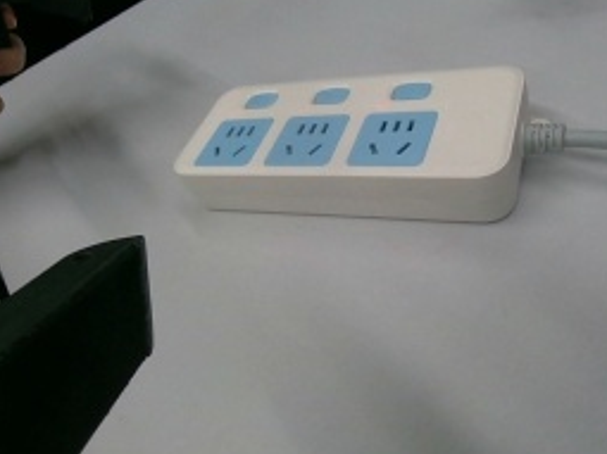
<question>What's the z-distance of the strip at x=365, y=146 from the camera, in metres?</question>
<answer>0.222</answer>
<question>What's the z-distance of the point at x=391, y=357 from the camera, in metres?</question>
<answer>0.188</answer>
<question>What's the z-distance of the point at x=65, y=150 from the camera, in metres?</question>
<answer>0.392</answer>
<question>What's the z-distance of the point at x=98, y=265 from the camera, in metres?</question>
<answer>0.080</answer>
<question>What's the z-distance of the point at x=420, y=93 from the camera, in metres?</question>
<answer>0.233</answer>
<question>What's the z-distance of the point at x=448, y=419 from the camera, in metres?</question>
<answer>0.166</answer>
